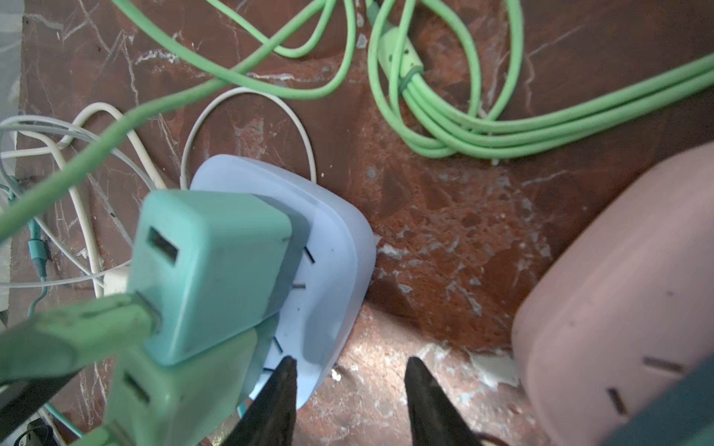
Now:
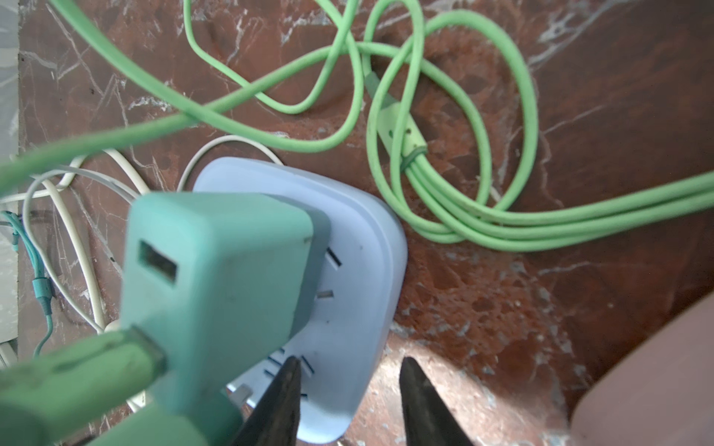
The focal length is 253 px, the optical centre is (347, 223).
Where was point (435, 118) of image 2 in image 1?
[431, 50]
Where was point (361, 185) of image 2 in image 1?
[361, 118]
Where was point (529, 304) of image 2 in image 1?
[513, 215]
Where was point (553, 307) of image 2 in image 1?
[534, 215]
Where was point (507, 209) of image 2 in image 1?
[494, 119]
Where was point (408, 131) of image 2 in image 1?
[406, 51]
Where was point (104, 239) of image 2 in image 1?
[105, 195]
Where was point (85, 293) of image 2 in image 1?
[82, 252]
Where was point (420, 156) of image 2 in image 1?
[415, 75]
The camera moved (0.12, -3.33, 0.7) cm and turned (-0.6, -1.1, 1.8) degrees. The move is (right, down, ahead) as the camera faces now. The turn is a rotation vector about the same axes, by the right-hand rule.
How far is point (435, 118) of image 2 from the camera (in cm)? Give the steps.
Match in image 1: (431, 50)
Lens distortion: small, but non-square pixels can throw off triangulation
Estimated depth ~ 10.0 cm
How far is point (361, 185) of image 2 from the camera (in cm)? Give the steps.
Match in image 1: (361, 118)
Lens distortion: small
Without the rotation = (361, 118) rotated by (0.6, 1.1, -1.8) degrees = (363, 114)
Disparity in y = 114 - 185 = -71 px
Pixels from centre = 114 - 223 = -109 px
Depth = (focal length * move down - pixels from centre * move ahead) / disparity = (253 * (-3.33) - (-109) * 0.7) / (-71) = (-842.49 - (-76.3)) / (-71) = -766.19 / (-71) = 10.8 cm
